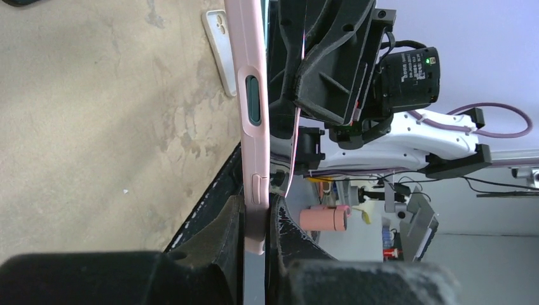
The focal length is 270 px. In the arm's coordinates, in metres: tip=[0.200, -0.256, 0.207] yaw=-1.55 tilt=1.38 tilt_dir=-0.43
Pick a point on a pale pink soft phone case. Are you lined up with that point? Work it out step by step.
Pale pink soft phone case: pixel (244, 16)
Where the gripper would land if lowered vertically: (44, 208)
Offset right in the picture ~ -0.073 m (as if seen from straight overhead; perspective puts the point's pixel right of the landing spot)
Offset up in the picture ~ 0.050 m
Picture right, in the arm's axes = (cos(yaw), sin(yaw)) = (cos(-1.55), sin(-1.55)) = (0.021, -1.000)
Picture up, in the arm's axes = (-sin(yaw), cos(yaw)) = (1.000, 0.021)
Move = offset right * picture right + offset up * picture up = -0.073 * (0.021, -1.000) + 0.050 * (1.000, 0.021) = (0.048, 0.074) m
New position = tip + move = (0.200, -0.256) + (0.048, 0.074) = (0.248, -0.182) m
Distance to move = sqrt(0.048**2 + 0.074**2) = 0.088 m
Lined up (within 0.02 m)? 0.088 >= 0.02, so no
